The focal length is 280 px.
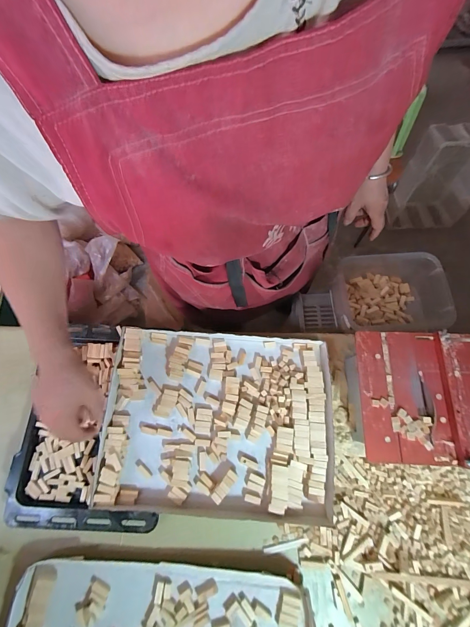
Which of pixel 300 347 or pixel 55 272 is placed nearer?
pixel 55 272

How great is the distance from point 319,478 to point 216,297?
355mm

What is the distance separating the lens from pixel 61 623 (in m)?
0.445

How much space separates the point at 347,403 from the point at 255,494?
9.23 inches

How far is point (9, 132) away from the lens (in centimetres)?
18.6

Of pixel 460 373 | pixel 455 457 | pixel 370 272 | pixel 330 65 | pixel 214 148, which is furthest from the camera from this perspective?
pixel 370 272

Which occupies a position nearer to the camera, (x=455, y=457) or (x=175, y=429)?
(x=455, y=457)

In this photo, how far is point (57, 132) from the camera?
17.2 cm

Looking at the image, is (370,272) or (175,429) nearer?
(175,429)

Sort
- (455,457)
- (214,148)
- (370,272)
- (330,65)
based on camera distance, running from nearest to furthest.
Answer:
1. (330,65)
2. (214,148)
3. (455,457)
4. (370,272)

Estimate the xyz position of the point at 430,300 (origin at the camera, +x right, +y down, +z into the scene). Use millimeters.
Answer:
(475, -31, 679)

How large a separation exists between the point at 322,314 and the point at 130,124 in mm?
643

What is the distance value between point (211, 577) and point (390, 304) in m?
0.660

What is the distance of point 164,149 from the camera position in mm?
194

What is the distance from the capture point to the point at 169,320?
1.003m

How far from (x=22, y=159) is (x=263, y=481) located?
0.534 meters

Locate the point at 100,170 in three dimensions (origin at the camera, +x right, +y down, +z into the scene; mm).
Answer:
(-93, -98, 193)

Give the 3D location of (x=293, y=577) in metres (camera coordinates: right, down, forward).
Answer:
(0.097, 0.434, 0.461)

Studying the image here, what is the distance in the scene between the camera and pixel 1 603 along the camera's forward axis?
1.511 feet

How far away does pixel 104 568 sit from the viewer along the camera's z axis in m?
0.465

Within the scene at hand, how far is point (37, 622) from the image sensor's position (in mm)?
437

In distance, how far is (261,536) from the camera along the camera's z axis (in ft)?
1.586

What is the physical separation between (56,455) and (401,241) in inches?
63.67
